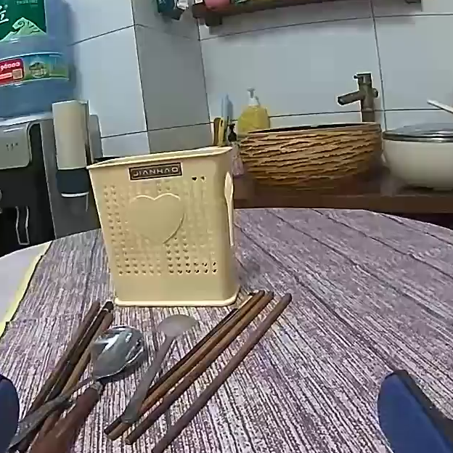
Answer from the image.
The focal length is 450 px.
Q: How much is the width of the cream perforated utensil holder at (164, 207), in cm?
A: I'd estimate 13 cm.
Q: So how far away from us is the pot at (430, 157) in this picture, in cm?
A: It's roughly 82 cm from the lens.
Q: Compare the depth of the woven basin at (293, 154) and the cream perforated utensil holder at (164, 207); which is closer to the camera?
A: The cream perforated utensil holder, it seems.
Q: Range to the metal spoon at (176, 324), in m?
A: Depth: 0.40 m.
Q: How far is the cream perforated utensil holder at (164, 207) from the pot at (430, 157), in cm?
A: 66 cm
